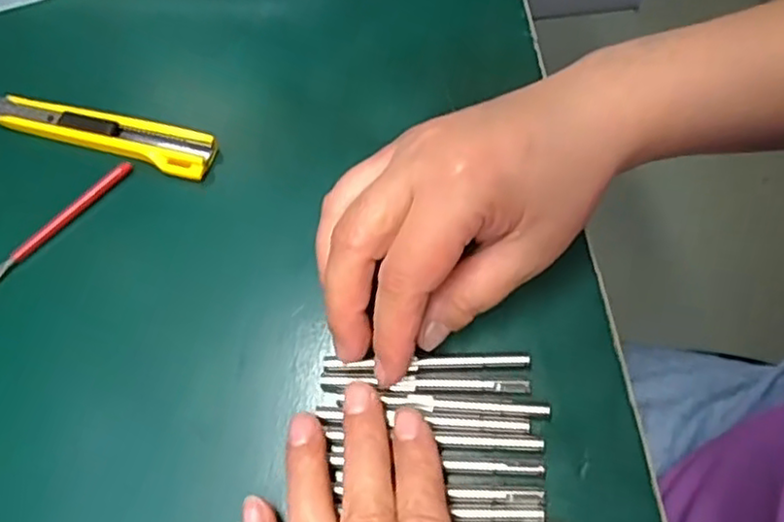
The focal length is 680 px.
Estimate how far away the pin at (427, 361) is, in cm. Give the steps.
Edges: (323, 364), (531, 361)
Actual span ≈ 8.0 cm
Span in the image = √((531 - 323)² + (364 - 361)²) = 208 px
Depth = focal length · actual span / span in the image = 680 · 8.0 / 208 = 26.2 cm
